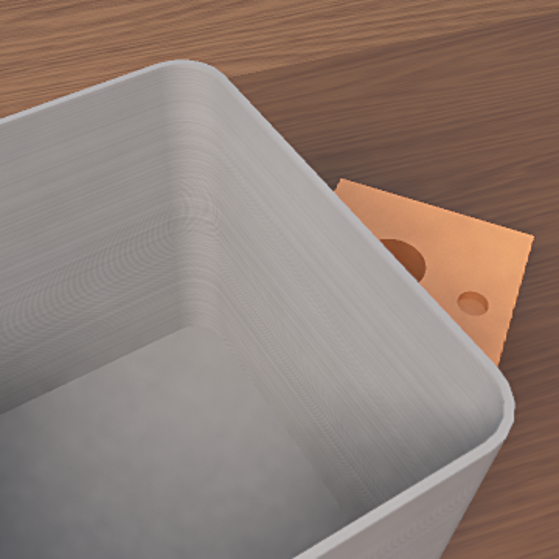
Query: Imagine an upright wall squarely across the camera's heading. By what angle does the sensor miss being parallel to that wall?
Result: 51 degrees
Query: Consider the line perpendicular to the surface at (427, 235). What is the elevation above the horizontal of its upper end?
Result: 90 degrees
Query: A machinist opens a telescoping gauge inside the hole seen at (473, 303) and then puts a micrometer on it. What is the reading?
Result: 1.3 cm
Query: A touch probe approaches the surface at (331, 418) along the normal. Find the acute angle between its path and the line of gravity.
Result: 90 degrees
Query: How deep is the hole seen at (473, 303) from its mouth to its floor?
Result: 0.5 cm
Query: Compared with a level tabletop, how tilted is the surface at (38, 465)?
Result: 0 degrees
